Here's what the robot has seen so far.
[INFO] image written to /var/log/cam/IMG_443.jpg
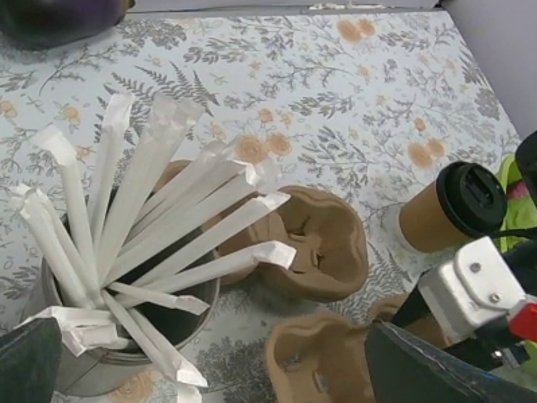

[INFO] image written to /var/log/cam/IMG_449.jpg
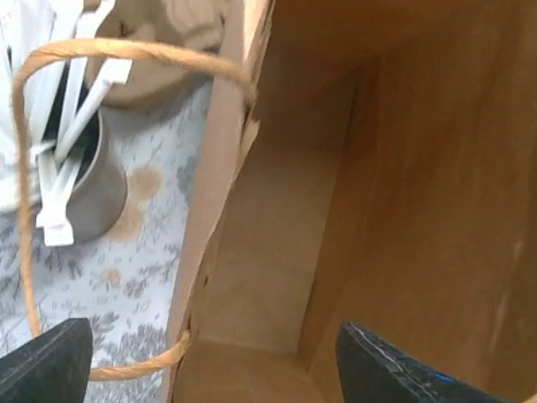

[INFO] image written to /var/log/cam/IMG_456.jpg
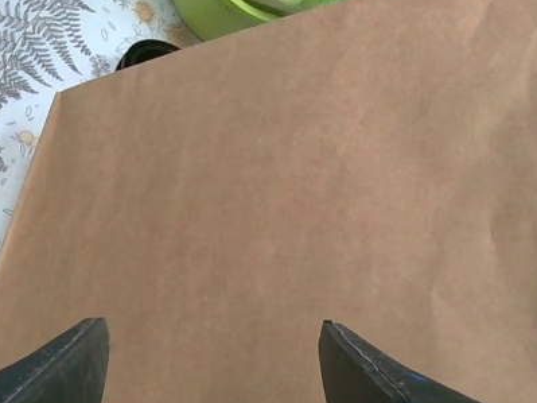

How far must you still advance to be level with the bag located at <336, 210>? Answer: 5.0 cm
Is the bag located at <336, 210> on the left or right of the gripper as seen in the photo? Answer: right
